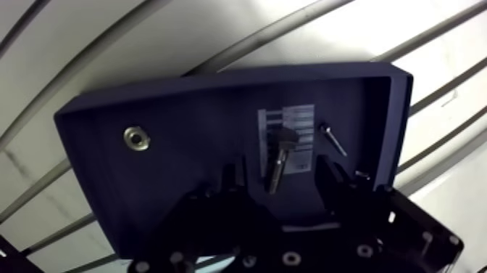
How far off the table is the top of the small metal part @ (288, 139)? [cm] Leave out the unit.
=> 2.1
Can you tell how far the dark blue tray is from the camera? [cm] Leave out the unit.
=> 17.7
